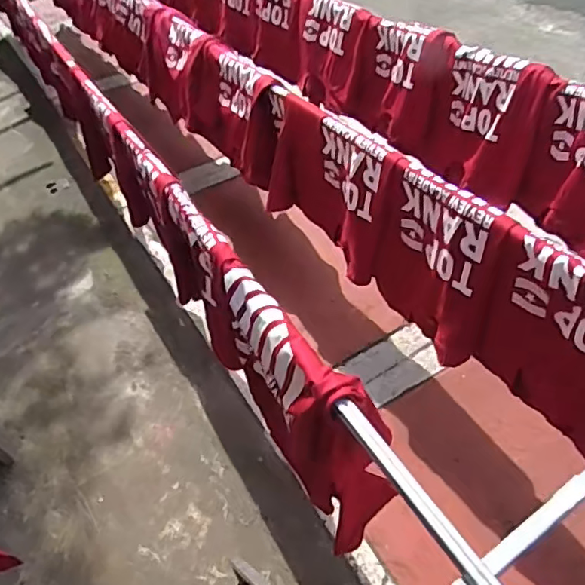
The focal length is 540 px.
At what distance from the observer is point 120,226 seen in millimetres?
1999

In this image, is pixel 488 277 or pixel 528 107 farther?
pixel 528 107

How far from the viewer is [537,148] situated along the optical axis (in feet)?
4.341

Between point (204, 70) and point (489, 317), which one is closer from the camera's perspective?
point (489, 317)

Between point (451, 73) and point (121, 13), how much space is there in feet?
4.563

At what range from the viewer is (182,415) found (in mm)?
1447

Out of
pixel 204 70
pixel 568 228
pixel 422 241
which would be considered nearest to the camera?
pixel 422 241

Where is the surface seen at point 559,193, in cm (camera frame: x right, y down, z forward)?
(64.5, -23.9, 130.1)

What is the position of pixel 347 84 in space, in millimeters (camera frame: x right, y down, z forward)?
(184, -698, 1813)

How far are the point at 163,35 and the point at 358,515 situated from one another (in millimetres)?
1652

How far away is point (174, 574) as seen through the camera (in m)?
1.197

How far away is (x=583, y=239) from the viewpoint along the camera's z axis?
125.9cm

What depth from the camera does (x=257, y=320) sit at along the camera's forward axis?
80.6 cm

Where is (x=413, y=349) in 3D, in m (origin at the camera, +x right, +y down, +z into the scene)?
(0.350, 0.164, 1.558)

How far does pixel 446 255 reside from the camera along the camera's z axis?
3.391ft

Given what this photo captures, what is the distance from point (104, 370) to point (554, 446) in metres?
1.232

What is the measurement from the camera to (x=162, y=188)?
3.464 feet

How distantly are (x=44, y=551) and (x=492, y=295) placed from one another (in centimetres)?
115.5

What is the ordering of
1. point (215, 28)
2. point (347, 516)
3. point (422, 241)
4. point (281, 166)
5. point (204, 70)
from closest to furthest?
point (347, 516)
point (422, 241)
point (281, 166)
point (204, 70)
point (215, 28)

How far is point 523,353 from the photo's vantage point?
98.3cm

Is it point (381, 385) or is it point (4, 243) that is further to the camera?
point (4, 243)

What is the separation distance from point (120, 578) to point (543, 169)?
54.23 inches

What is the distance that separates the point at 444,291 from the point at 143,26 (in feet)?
5.456
